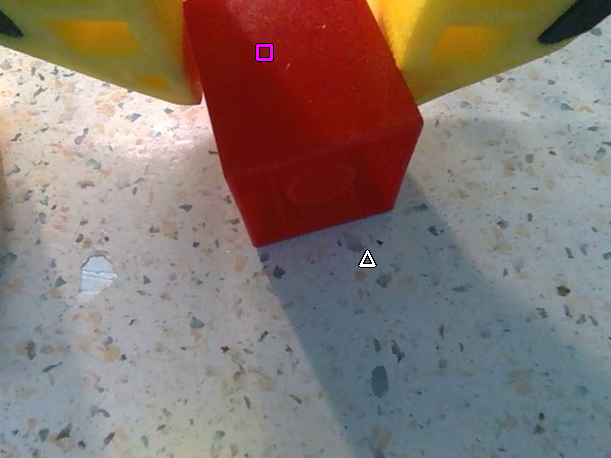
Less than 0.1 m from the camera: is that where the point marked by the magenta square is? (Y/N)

Y

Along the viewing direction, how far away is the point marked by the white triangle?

0.09 m

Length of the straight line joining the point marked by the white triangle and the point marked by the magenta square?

0.04 m

